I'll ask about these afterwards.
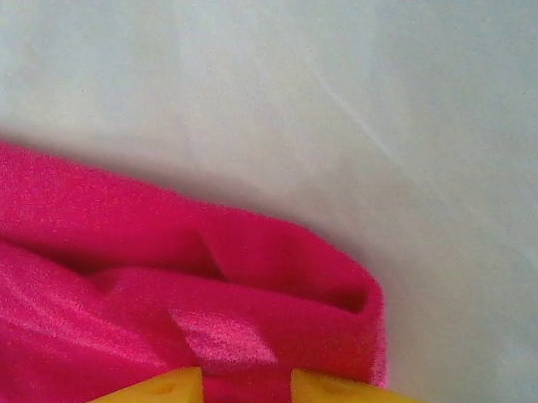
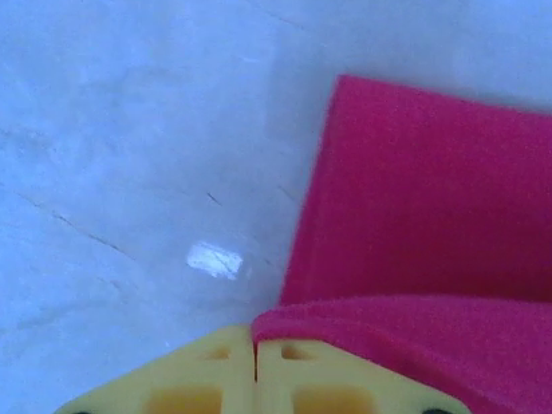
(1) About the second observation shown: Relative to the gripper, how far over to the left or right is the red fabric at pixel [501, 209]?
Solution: Right: 6.8 cm.
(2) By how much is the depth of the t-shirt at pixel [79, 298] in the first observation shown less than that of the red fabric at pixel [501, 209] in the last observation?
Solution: 4.8 cm.
